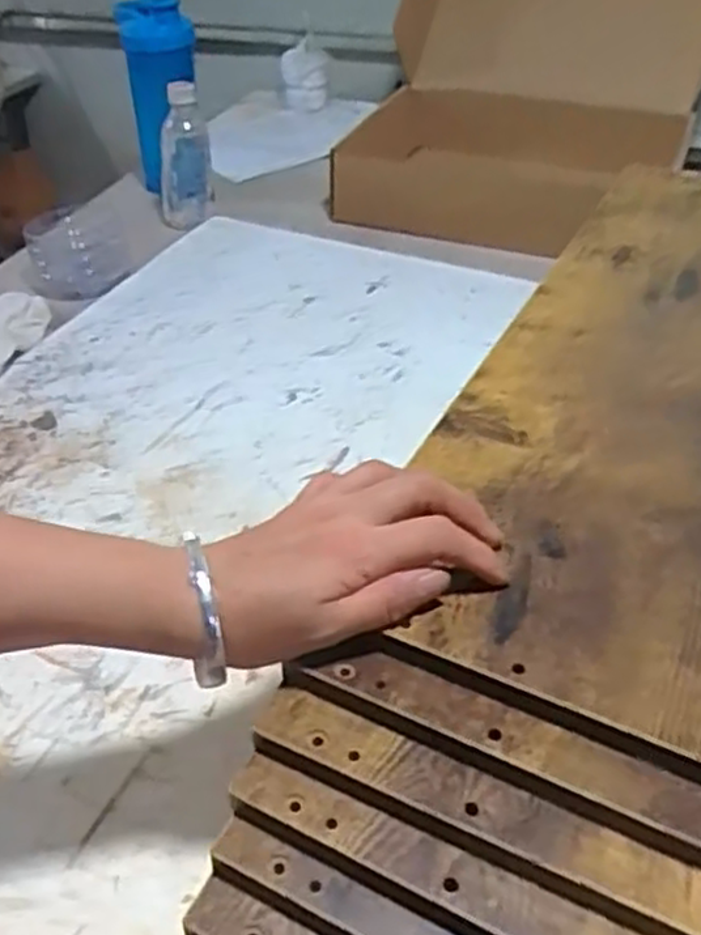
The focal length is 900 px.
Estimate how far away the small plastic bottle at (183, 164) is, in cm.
101.7
